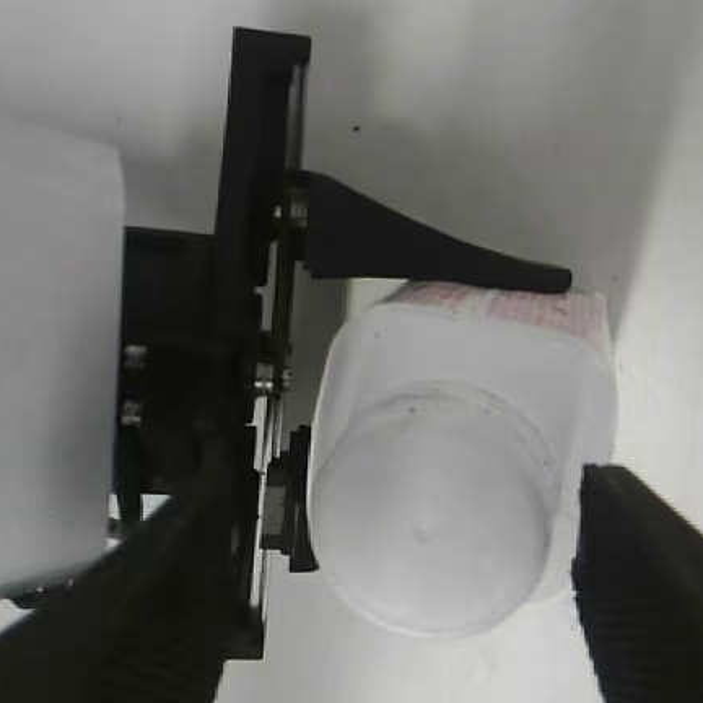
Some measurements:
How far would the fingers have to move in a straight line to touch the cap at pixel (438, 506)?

I'd put it at 0.6 cm.

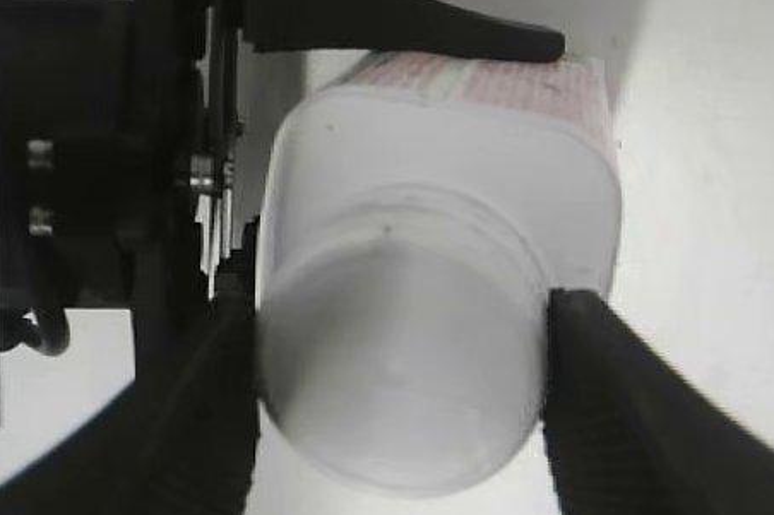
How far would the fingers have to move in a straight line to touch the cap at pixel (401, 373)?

I'd put it at 1.6 cm.

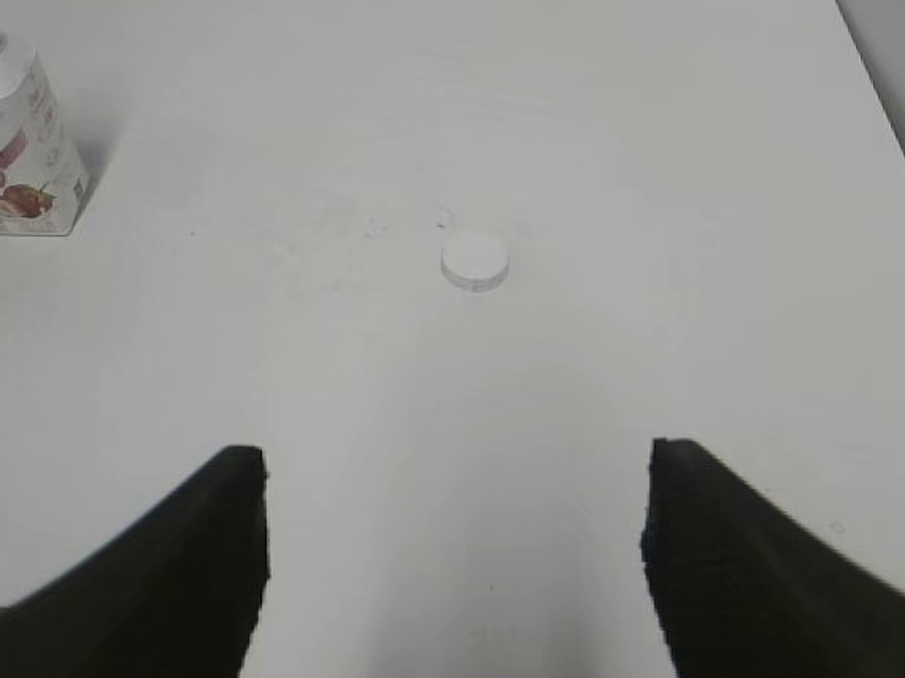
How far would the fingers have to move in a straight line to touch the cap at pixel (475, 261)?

I'd put it at 32.9 cm.

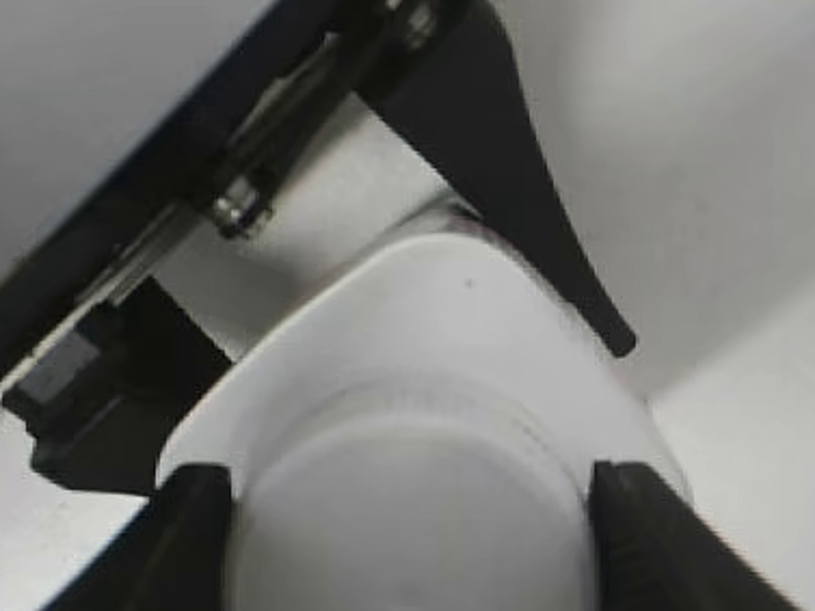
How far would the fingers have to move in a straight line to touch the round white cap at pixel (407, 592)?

I'd put it at 1.9 cm.

